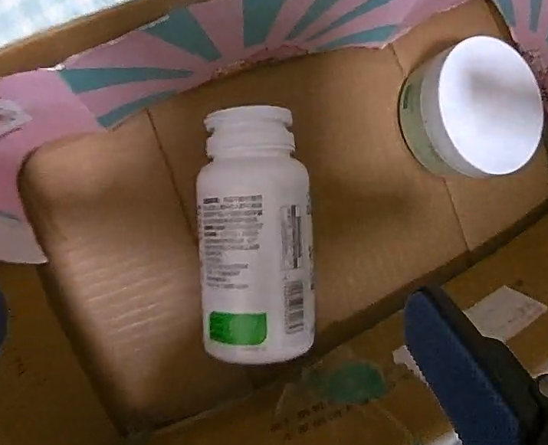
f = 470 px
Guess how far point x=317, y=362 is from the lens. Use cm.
23.3cm

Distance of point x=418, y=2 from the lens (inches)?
7.9in

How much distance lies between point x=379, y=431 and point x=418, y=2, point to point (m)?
0.188m

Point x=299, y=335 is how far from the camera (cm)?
19.5cm

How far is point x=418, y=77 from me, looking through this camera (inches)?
8.9in

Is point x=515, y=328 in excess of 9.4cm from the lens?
yes

